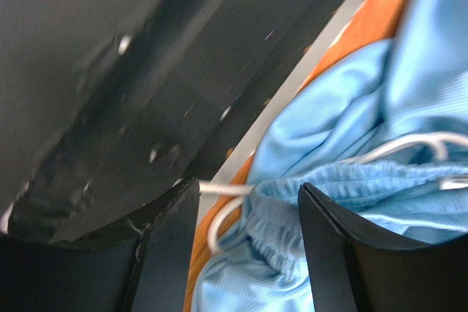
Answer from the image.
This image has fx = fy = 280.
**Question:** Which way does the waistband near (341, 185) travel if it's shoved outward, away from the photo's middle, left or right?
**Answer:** Right.

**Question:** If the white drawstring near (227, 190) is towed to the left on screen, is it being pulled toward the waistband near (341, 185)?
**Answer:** No.

